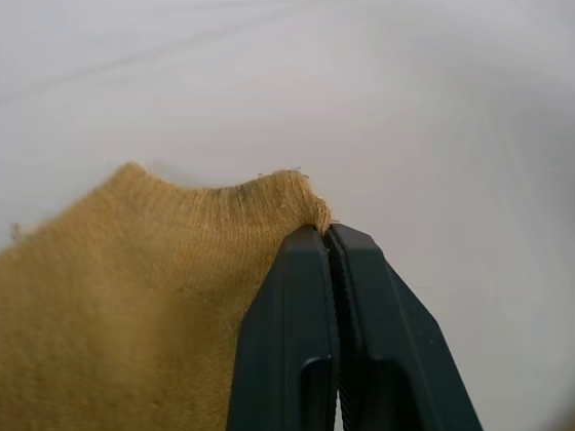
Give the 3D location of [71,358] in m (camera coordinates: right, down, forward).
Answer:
(-0.047, 0.032, 0.088)

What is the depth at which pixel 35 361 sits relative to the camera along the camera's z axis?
0.087 metres

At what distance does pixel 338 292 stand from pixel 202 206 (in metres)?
0.055

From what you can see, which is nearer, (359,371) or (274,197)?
(359,371)

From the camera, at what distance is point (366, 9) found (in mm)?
236

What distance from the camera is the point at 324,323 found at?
6.3cm

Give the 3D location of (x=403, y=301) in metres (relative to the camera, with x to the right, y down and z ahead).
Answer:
(0.019, 0.014, 0.068)

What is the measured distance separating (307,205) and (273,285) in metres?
0.032

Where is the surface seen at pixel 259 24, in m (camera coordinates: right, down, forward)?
(-0.016, -0.106, 0.220)

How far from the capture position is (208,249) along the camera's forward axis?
4.26 inches

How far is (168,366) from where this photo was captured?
0.091 meters

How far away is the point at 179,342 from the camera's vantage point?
0.312 feet

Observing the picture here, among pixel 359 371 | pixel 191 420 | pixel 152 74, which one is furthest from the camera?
pixel 152 74

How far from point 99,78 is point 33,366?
143mm

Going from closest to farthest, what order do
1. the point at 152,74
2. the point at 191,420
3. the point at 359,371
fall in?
the point at 359,371
the point at 191,420
the point at 152,74

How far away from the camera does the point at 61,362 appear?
8.8 cm

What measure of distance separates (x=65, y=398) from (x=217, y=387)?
32 mm

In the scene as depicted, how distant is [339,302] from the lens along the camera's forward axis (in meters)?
0.072

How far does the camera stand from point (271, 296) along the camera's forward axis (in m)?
0.069

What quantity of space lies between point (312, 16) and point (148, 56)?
0.096 metres

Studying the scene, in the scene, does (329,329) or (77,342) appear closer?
(329,329)

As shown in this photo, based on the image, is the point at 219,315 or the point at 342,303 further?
the point at 219,315
